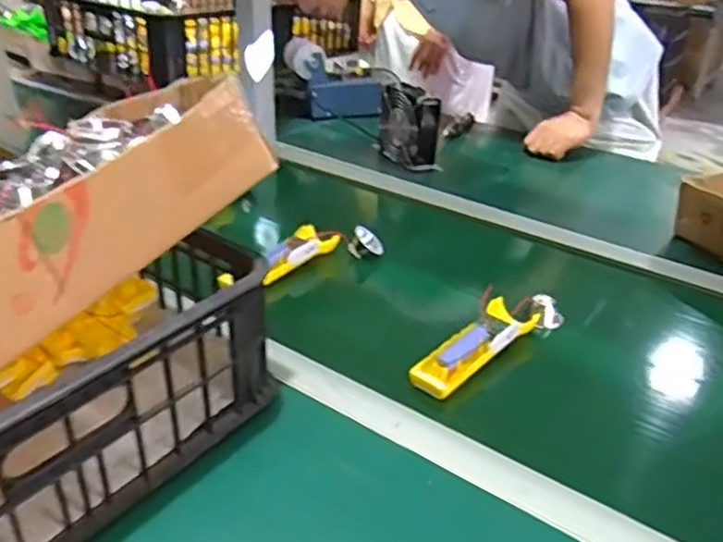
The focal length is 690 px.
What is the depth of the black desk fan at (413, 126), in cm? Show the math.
Opposite edges: (410, 84), (410, 170)
Actual size ~ 14.3 cm
Apparent size = 170 - 84 = 86 px
Depth = focal length * actual size / apparent size = 690 * 14.3 / 86 = 114.7 cm
